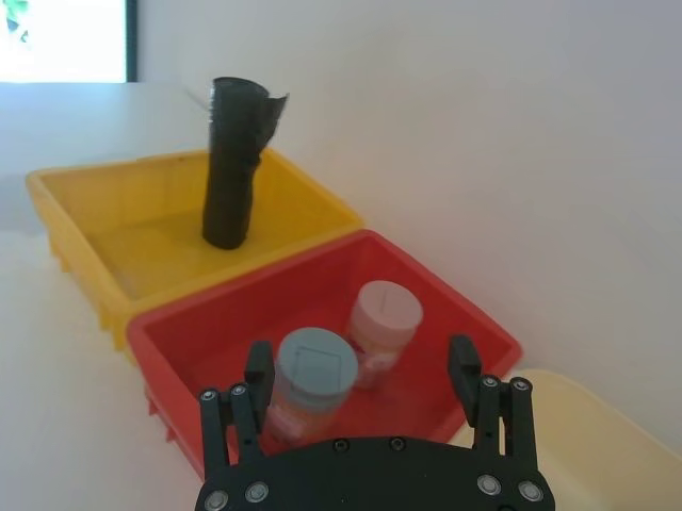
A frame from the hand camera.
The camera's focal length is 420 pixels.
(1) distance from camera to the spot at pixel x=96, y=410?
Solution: About 272 millimetres.
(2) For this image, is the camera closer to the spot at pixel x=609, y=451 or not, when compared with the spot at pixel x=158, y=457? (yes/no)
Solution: No.
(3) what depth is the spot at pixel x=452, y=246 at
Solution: About 422 millimetres.
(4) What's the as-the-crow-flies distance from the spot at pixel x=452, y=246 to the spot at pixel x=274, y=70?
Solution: About 312 millimetres.
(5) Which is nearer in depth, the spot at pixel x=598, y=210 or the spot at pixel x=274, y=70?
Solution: The spot at pixel x=598, y=210.
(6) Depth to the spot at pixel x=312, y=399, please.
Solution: About 235 millimetres.
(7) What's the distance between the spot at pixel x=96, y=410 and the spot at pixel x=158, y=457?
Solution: About 53 millimetres.
